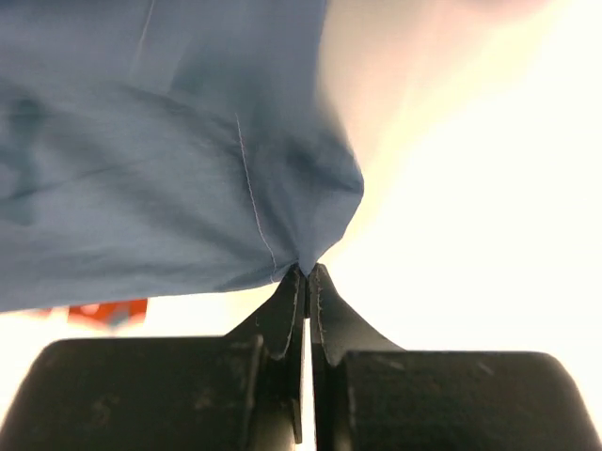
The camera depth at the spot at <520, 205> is 15 centimeters.
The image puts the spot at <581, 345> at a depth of 18 centimeters.
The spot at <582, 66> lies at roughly 13 centimeters from the camera.
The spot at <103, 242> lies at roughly 16 centimeters from the camera.
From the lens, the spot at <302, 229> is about 14 centimeters away.
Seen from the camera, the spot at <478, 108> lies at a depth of 14 centimeters.
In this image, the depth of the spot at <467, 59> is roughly 13 centimeters.
